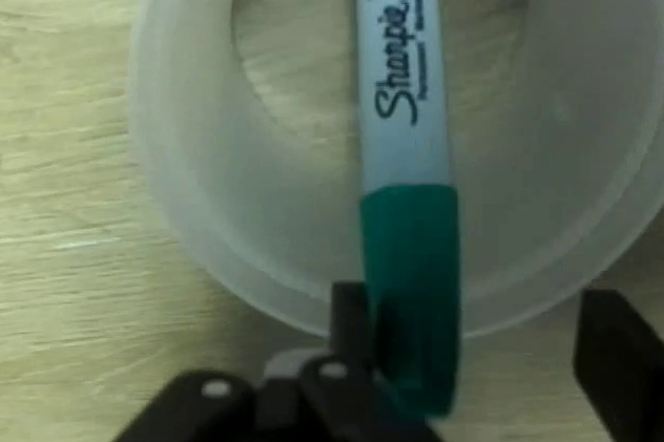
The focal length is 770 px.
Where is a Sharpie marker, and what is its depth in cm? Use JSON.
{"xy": [408, 148], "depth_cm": 17.6}
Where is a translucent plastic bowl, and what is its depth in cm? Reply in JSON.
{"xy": [578, 105], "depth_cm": 19.0}
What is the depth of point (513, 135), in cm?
21.8
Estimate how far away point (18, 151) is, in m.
0.232
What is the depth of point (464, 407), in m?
0.286
